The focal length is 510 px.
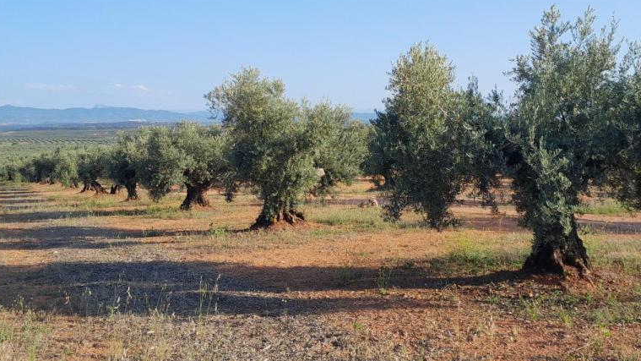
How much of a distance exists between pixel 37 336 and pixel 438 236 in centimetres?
1538

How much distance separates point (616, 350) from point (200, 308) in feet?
26.1

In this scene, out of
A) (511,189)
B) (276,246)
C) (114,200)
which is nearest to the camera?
(511,189)

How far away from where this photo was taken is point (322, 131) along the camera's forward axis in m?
23.3

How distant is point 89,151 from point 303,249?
177 feet

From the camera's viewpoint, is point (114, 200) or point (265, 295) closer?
point (265, 295)

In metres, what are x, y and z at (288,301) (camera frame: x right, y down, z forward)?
(-0.74, 2.83, 12.22)

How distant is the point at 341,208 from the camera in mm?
34329

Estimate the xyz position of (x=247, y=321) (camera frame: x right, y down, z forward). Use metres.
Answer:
(-1.47, 2.84, 10.57)

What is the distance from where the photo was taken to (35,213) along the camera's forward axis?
1491 inches

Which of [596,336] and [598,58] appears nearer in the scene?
[596,336]

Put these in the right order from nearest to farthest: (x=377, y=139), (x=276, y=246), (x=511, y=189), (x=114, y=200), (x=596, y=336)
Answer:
(x=596, y=336), (x=511, y=189), (x=377, y=139), (x=276, y=246), (x=114, y=200)

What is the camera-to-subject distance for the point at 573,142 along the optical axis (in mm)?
10332

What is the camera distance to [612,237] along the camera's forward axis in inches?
744

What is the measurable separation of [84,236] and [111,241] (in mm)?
2930

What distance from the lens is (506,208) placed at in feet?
103

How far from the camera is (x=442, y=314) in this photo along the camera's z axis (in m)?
10.4

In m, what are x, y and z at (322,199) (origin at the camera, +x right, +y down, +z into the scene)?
(0.11, 0.96, 27.01)

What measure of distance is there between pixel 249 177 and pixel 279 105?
3591 mm

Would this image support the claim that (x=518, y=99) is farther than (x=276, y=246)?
No

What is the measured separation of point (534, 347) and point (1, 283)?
551 inches

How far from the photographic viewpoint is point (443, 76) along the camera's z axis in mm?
14307

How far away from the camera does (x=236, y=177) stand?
80.3 ft
